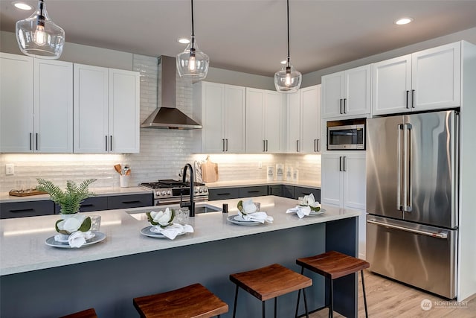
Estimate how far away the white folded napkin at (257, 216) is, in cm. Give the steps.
Edge pixels: (238, 214), (273, 219)
True size ≈ 22.5 cm
Size in the image = √((273 - 238)² + (219 - 214)²) = 35 px
Focal length ≈ 320 px
Depth = focal length · true size / size in the image = 320 · 22.5 / 35 = 205.7 cm
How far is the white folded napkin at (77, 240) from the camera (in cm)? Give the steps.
Edge pixels: (54, 240), (94, 234)
True size ≈ 19.2 cm
Size in the image = √((94 - 54)² + (240 - 234)²) = 40 px
Depth = focal length · true size / size in the image = 320 · 19.2 / 40 = 153.6 cm
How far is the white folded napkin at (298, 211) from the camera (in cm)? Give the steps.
Edge pixels: (286, 210), (310, 212)
True size ≈ 17.3 cm
Size in the image = √((310 - 286)² + (212 - 210)²) = 24 px
Depth = focal length · true size / size in the image = 320 · 17.3 / 24 = 230.7 cm
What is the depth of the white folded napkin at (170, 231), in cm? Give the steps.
Edge pixels: (151, 230), (192, 226)
True size ≈ 22.2 cm
Size in the image = √((192 - 151)² + (230 - 226)²) = 41 px
Depth = focal length · true size / size in the image = 320 · 22.2 / 41 = 173.3 cm
